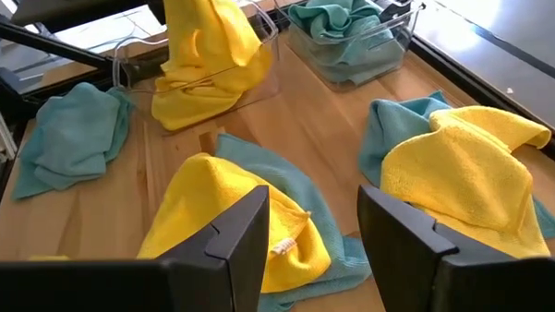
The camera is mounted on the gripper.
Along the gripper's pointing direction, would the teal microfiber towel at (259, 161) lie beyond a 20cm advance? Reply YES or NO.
YES
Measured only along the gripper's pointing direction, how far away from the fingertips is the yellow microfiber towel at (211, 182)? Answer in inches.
8.1
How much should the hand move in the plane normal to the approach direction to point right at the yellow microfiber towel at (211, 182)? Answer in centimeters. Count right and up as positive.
-10.0, -10.2
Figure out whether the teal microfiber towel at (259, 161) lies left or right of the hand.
left
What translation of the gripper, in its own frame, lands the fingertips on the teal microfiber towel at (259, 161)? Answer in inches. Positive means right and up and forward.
-2.0, -4.1, 10.8
